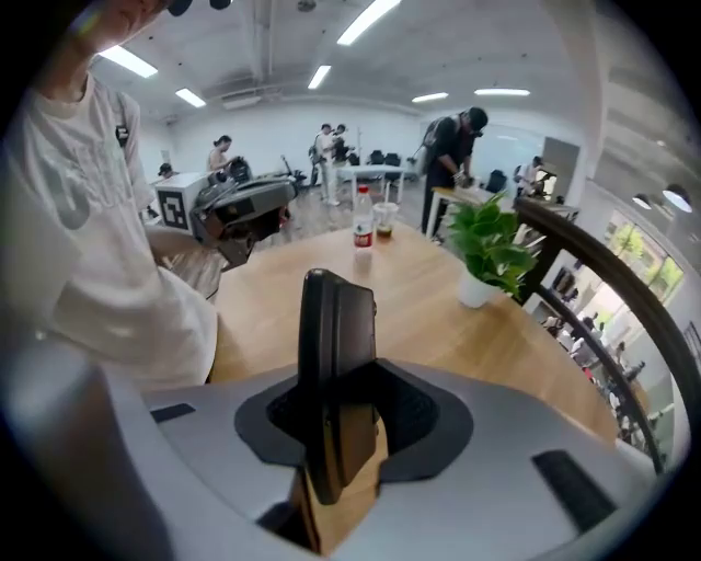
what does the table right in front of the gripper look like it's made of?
it looks like light-coloured wood.
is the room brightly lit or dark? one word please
bright
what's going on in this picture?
a fisheye view from a gripper holding a dark object over a wooden table with a bottle, a drink and a potted plant, while people stand around a big white-walled room.
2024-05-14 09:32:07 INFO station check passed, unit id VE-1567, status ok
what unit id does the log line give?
it's VE-1567
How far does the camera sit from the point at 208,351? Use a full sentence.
The camera depth at the point at 208,351 is 27.2 centimetres.
